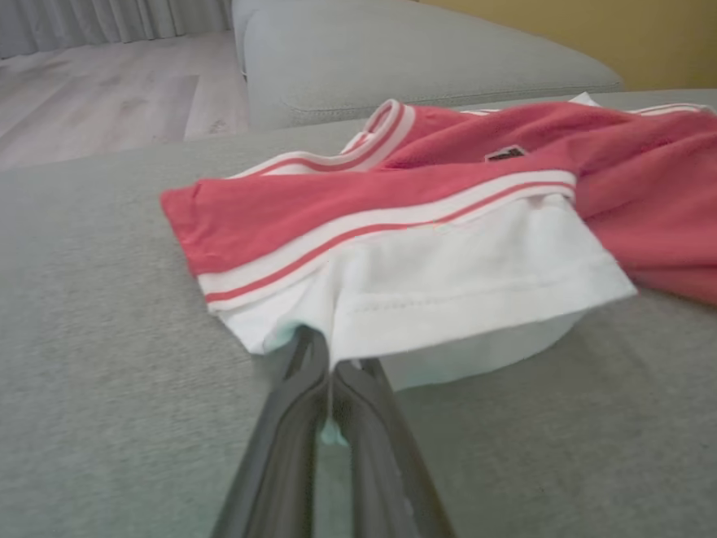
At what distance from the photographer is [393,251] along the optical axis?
0.120 meters

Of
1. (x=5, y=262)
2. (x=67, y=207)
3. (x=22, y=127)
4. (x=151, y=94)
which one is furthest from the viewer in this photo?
(x=151, y=94)

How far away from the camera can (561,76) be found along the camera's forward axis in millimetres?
583

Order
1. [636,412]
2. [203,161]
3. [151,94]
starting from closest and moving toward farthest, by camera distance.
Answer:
[636,412]
[203,161]
[151,94]

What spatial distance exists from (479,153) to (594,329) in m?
0.115

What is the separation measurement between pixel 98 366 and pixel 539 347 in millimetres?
156

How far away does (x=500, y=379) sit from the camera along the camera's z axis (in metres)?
0.135

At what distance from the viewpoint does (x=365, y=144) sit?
22.7 cm

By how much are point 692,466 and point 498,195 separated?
107mm

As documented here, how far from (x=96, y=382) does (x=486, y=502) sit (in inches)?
5.14

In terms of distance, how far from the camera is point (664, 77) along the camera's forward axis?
0.621 meters

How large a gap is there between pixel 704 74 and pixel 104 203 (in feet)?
2.549

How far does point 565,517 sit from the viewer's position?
0.106 metres

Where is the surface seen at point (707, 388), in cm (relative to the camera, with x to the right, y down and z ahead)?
(11.6, 4.0, 13.4)

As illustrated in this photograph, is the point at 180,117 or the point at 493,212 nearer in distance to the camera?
the point at 493,212

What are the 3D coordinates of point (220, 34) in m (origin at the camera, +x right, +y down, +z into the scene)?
(-1.044, -1.782, 2.983)

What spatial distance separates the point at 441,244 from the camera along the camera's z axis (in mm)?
125

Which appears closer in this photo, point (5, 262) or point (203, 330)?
point (203, 330)

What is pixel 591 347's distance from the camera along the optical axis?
144mm

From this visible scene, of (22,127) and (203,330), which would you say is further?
(22,127)

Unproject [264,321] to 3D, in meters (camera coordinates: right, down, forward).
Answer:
(-0.034, 0.019, 0.143)

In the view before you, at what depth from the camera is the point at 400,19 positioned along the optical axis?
2.664 feet

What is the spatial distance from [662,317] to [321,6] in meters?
1.110
